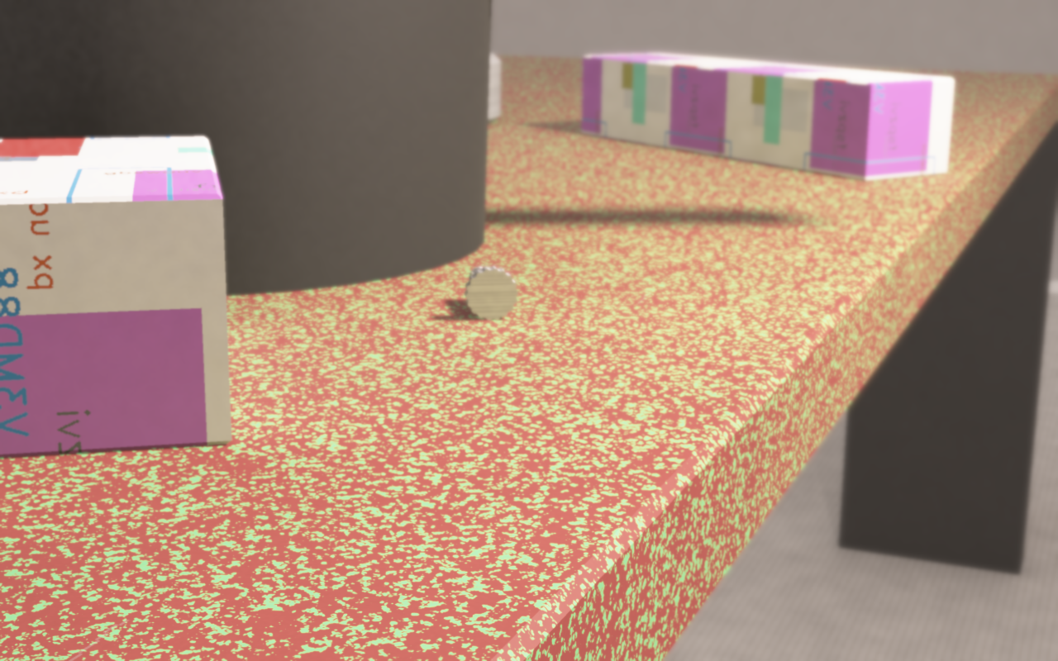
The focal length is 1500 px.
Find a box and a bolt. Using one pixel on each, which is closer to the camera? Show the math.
Box: at (773, 113), depth ≈ 60.9 cm
Bolt: at (490, 292), depth ≈ 34.0 cm
Depths: 34.0 < 60.9
Answer: bolt
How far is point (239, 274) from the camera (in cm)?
36.3
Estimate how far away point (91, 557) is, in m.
0.20
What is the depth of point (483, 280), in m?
0.34
